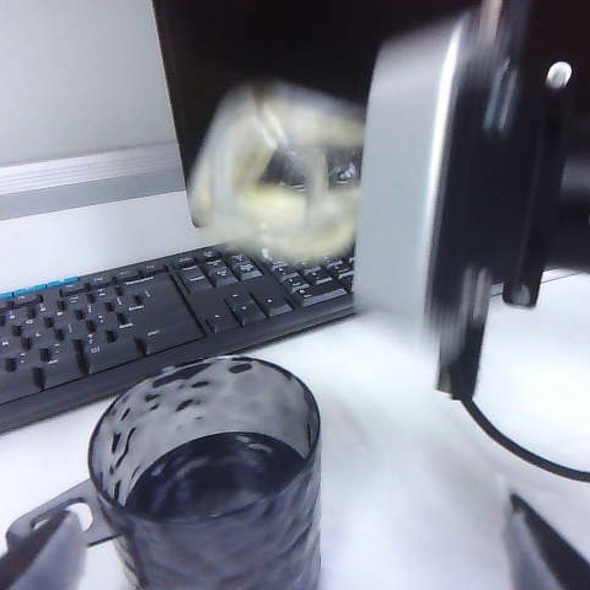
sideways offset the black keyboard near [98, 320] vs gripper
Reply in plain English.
It's 15.6cm left.
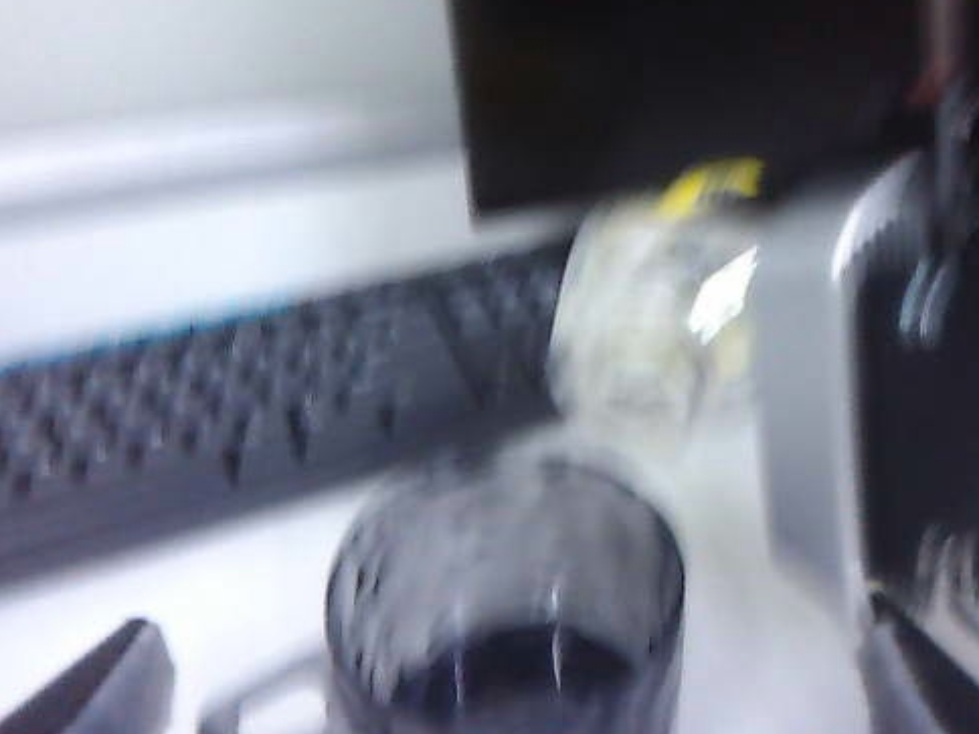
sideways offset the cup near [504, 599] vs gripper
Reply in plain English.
It's 1.6cm left.
